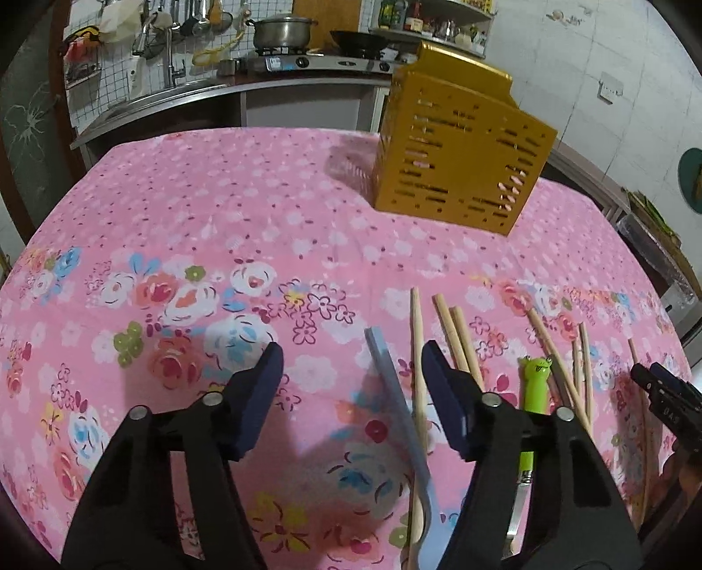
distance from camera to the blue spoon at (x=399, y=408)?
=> about 130 mm
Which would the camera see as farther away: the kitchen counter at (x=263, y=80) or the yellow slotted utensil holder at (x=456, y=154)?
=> the kitchen counter
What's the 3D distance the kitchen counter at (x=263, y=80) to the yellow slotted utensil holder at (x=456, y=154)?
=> about 883 mm
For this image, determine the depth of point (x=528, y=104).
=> about 1099 mm
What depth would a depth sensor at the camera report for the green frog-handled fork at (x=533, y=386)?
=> about 135 mm
